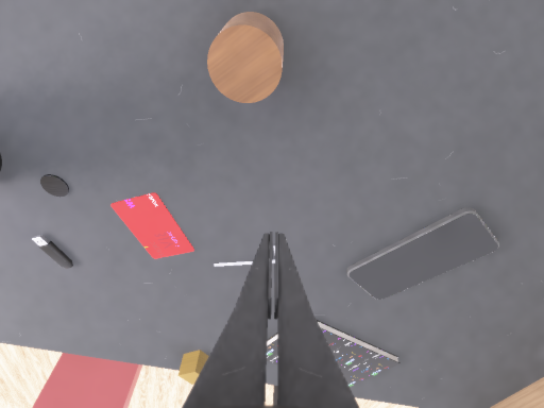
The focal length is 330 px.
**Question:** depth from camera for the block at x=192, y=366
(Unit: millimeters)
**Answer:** 500

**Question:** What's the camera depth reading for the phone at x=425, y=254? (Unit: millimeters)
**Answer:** 344

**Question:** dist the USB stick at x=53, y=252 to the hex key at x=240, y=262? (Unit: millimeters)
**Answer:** 213

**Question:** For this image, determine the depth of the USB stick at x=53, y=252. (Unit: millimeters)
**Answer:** 374

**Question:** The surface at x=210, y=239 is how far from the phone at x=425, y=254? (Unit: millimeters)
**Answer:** 229

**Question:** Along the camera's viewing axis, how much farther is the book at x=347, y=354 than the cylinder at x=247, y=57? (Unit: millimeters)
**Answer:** 283

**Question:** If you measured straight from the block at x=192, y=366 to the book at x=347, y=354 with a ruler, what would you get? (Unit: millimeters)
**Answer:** 234

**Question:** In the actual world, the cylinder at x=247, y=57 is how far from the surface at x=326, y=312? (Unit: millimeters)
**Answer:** 344

